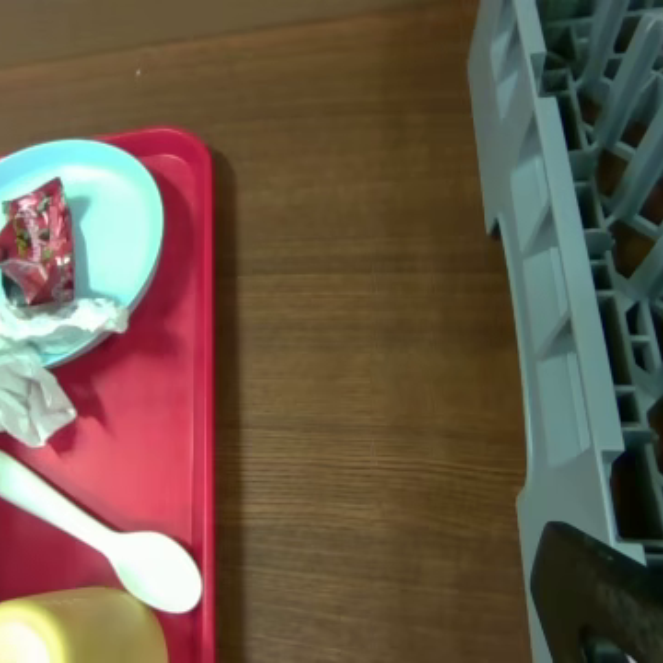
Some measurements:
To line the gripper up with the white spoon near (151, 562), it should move 4.8 centimeters left and 15.8 centimeters down.
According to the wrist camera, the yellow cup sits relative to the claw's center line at 14.1 centimeters down.
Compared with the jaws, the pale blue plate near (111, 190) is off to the left.
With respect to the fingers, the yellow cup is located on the left.
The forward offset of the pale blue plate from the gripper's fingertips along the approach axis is 34.8 centimeters.
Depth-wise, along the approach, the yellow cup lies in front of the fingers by 10.0 centimeters.
